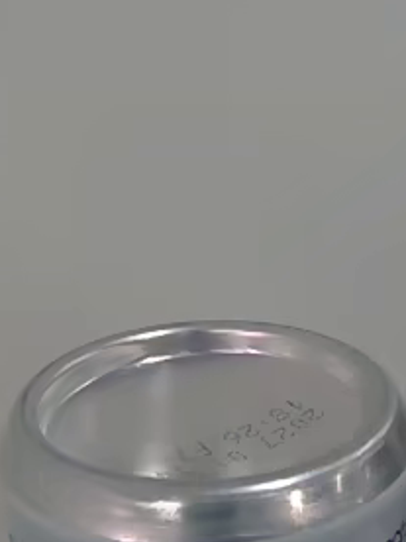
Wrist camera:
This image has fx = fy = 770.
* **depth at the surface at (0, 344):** 20.2 centimetres
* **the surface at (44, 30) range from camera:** 19.3 centimetres
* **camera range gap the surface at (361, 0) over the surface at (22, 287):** 6.7 centimetres
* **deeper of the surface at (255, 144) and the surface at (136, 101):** the surface at (255, 144)
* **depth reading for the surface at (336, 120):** 27.3 centimetres
